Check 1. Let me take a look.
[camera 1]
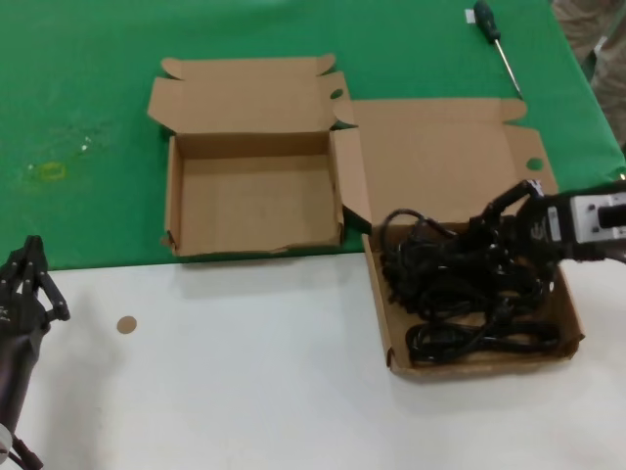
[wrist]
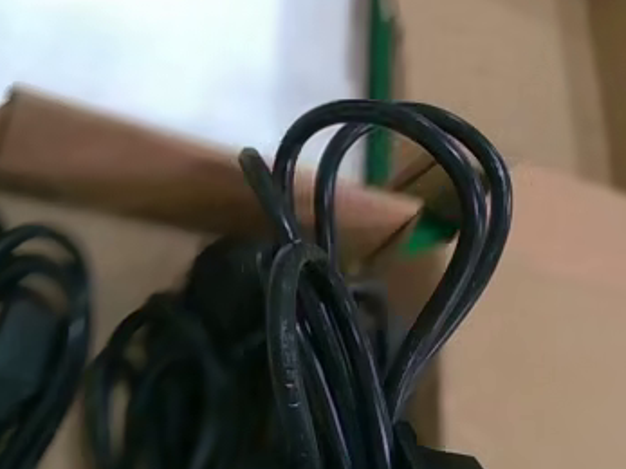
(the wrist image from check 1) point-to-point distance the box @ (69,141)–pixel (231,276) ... 8.1 cm.
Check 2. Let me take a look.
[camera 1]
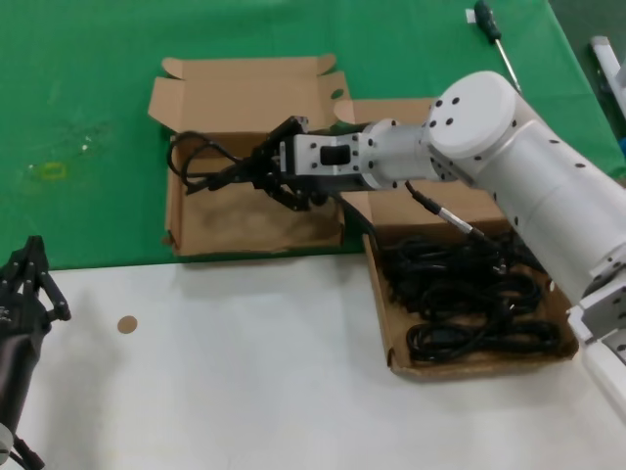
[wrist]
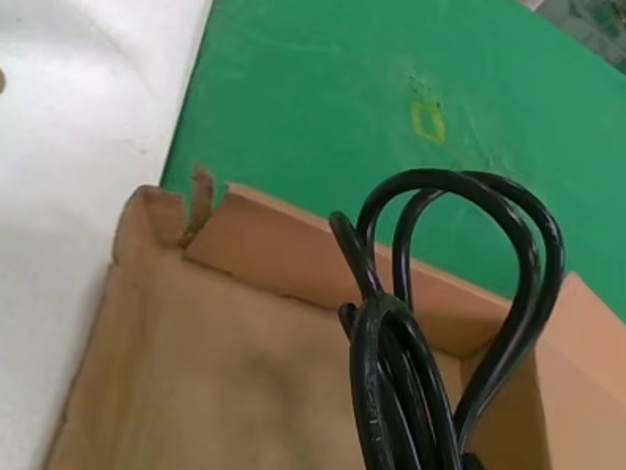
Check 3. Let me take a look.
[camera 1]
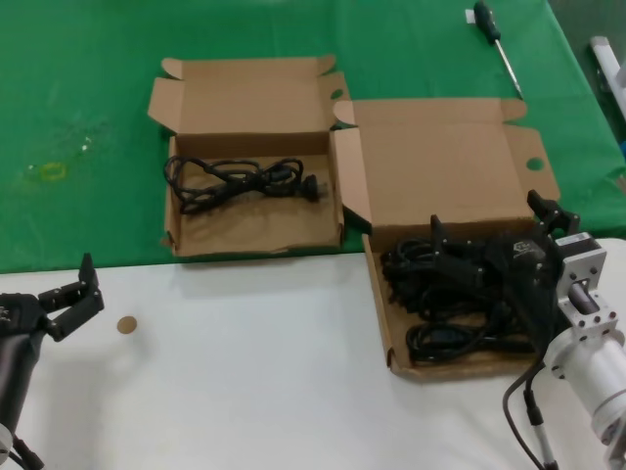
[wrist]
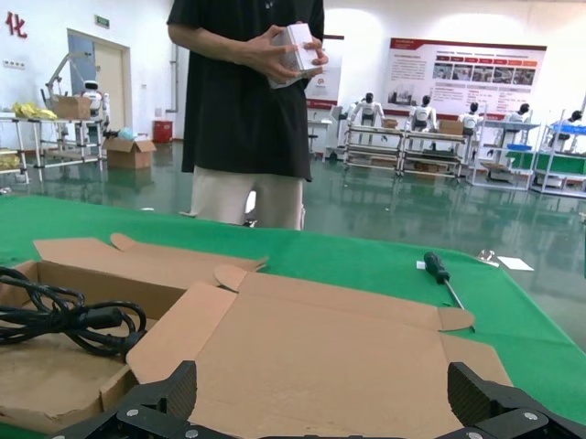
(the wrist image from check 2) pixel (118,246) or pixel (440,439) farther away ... Pixel (118,246).
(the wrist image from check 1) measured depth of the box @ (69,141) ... 26.2 cm.
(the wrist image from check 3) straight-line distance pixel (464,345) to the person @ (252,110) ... 72.1 cm.
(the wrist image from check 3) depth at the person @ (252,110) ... 89.6 cm.
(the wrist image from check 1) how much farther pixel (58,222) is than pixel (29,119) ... 4.3 cm.
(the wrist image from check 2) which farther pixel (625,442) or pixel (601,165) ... Pixel (601,165).
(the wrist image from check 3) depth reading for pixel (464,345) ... 37.6 cm.
